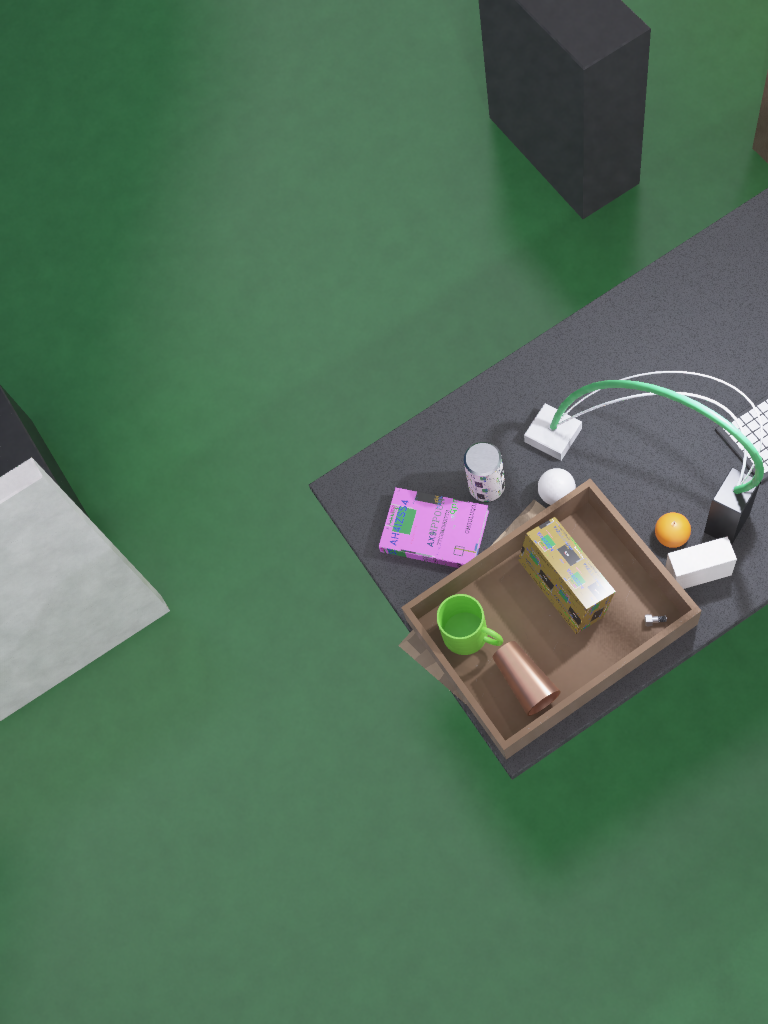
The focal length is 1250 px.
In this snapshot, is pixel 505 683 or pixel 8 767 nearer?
pixel 505 683

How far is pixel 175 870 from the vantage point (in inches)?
118.03

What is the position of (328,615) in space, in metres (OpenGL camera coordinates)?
(-0.142, -0.265, -3.194)

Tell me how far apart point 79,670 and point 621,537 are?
163.8 cm

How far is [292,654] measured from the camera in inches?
124.69

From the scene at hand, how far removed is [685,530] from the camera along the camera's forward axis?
2.143m

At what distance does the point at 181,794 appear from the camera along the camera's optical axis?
3068mm

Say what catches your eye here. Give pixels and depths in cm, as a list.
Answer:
- book (433, 528): 223.6 cm
- ball (555, 485): 219.2 cm

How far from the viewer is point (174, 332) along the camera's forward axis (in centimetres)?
359.4

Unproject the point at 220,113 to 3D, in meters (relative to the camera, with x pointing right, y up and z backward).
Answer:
(-0.509, 1.239, -3.884)

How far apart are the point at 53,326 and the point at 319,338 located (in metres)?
0.803

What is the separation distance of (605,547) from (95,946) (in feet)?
5.345

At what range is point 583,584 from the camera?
207.0 centimetres

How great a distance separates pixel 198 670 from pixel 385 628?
1.608 feet

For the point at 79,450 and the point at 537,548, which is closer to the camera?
the point at 537,548

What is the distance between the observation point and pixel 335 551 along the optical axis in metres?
3.260

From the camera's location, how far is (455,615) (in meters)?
2.187

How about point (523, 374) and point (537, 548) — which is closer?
point (537, 548)
